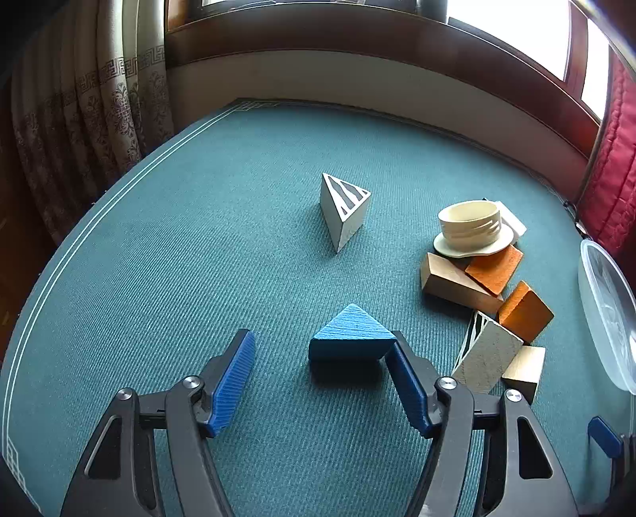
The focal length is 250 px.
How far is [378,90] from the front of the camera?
370 millimetres

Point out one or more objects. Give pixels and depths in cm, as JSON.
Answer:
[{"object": "teal woven table cover", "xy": [199, 239], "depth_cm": 16.7}, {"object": "blue triangular wooden block", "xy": [352, 334], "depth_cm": 9.9}]

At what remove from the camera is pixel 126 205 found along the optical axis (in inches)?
7.56

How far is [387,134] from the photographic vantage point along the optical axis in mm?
323

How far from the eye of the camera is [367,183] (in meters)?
0.225

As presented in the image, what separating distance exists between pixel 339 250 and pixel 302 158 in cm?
14.1

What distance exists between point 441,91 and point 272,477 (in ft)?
1.861

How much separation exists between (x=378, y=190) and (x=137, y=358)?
23.4cm

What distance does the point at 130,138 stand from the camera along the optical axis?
38.0cm

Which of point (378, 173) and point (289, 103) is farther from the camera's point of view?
point (289, 103)

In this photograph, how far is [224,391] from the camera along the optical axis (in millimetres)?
74

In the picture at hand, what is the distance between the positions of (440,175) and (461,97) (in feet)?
0.875

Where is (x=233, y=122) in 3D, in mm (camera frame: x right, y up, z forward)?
(-136, 236, 326)

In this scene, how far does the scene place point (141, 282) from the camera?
14.0 centimetres

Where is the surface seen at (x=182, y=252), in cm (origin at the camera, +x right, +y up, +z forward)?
(-9.9, 1.2, 15.9)

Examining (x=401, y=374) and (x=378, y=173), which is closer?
(x=401, y=374)

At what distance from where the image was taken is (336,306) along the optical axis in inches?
5.56
